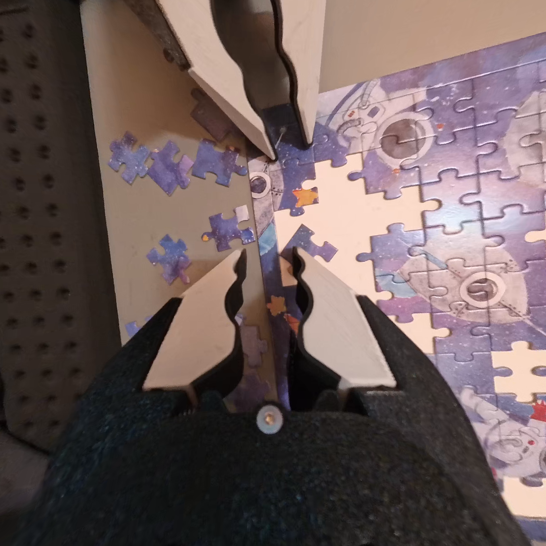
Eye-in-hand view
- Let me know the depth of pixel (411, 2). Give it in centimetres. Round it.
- 14 centimetres.
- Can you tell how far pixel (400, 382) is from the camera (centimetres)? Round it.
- 6 centimetres.
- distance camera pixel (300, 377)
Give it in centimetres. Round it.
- 8 centimetres.
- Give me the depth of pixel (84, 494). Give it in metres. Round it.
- 0.04 metres.
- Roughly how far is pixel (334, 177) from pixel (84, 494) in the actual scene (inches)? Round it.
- 7 inches.
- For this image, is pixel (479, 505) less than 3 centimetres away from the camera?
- No.
